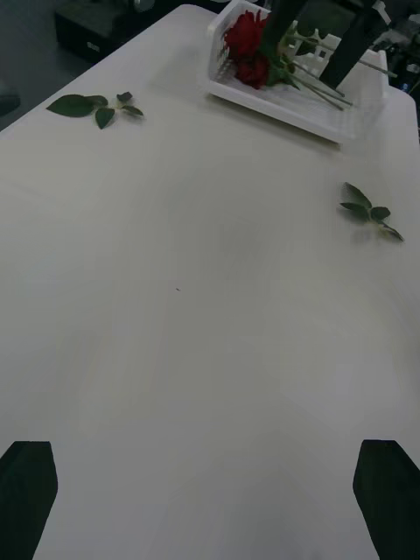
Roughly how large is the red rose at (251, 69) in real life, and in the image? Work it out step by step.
Physical span ≈ 6.8 cm
Edges: (237, 68), (268, 71)
Span in pixels = √((268 − 237)² + (71 − 68)²) = 31 px
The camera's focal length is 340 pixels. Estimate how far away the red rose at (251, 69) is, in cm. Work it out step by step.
Distance = focal length × physical span ÷ span in pixels = 340 × 6.8 ÷ 31 = 74.6 cm
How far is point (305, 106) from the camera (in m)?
0.780
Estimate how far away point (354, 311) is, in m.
0.484
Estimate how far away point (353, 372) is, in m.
0.429
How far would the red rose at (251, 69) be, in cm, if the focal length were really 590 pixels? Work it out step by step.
Distance = focal length × physical span ÷ span in pixels = 590 × 6.8 ÷ 31 = 129.4 cm
